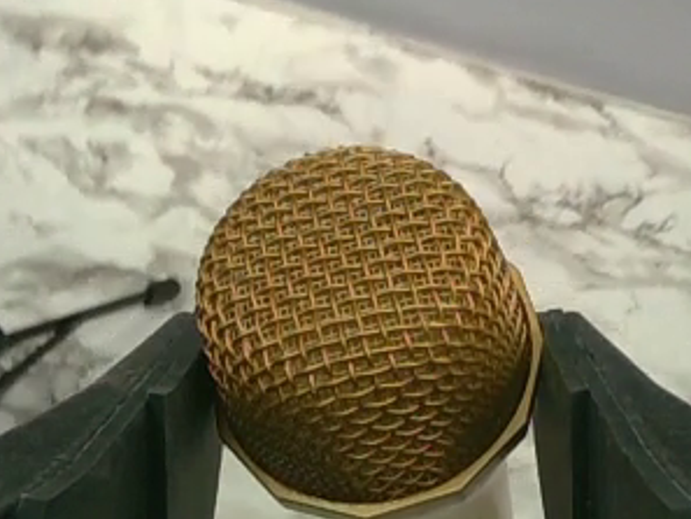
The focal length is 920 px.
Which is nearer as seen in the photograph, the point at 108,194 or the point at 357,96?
the point at 108,194

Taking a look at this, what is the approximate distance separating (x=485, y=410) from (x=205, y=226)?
0.464 m

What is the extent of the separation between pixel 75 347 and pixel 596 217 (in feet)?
1.075

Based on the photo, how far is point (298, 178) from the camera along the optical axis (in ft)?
0.391

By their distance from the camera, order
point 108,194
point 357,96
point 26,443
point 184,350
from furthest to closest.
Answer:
point 357,96, point 108,194, point 184,350, point 26,443

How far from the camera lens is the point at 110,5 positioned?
646mm

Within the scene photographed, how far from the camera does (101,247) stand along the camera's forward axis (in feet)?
1.795

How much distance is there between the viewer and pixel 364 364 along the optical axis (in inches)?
4.18

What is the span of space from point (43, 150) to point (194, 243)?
11.6cm

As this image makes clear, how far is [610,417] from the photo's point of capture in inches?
3.75

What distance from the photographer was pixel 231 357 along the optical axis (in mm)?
112

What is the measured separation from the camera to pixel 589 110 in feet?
2.077

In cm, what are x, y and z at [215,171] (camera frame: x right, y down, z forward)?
(-8.1, -5.6, 58.2)

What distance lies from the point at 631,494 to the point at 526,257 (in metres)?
0.491

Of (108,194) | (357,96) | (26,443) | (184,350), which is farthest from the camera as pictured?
(357,96)

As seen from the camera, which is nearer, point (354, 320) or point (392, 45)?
point (354, 320)

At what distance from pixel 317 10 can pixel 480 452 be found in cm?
58.7

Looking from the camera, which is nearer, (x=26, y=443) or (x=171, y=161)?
(x=26, y=443)

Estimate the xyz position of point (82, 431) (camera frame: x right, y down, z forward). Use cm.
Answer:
(-2.7, 1.7, 9.6)

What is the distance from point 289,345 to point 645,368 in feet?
1.532

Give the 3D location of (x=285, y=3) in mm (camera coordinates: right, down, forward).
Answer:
(-44, -186, 660)

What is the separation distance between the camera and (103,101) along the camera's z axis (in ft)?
1.973

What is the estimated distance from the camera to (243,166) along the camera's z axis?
58.5 cm
